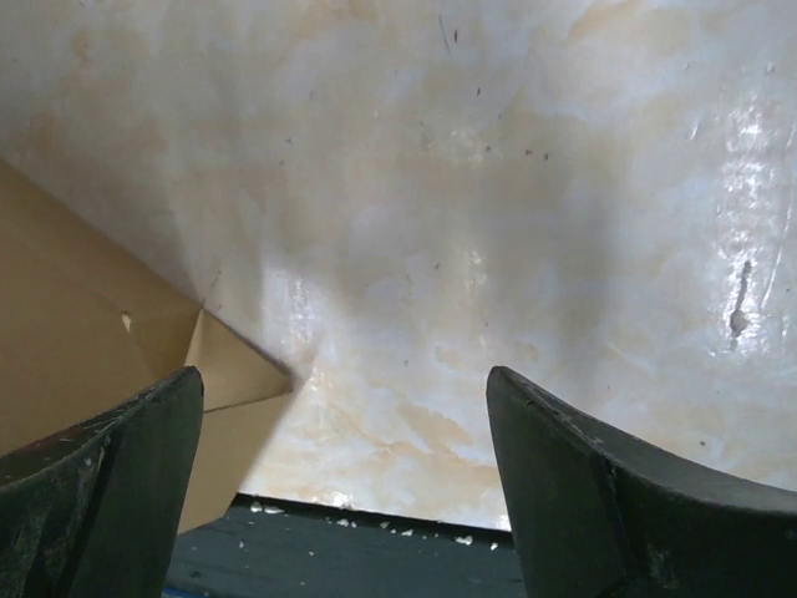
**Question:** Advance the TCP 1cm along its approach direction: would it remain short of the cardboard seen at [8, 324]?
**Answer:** Yes

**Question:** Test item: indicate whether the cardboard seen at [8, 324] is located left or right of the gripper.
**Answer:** Left

